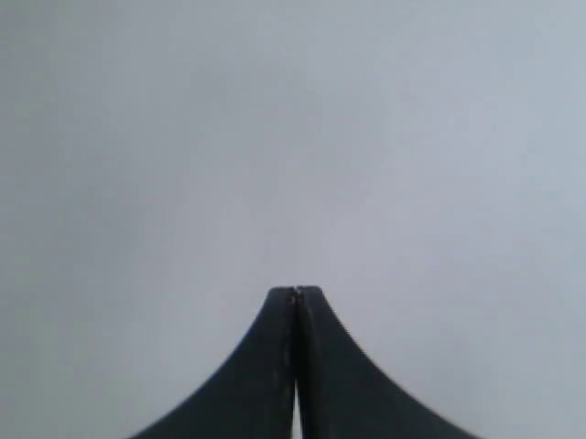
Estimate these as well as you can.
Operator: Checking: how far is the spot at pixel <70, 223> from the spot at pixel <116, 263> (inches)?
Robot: ~4.0 inches
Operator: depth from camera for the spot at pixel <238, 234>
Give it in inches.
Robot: 27.6 inches.
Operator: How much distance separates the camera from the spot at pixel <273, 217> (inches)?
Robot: Depth: 27.6 inches.
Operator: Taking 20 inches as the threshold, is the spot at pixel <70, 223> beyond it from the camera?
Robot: yep
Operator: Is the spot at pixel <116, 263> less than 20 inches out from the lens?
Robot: nope
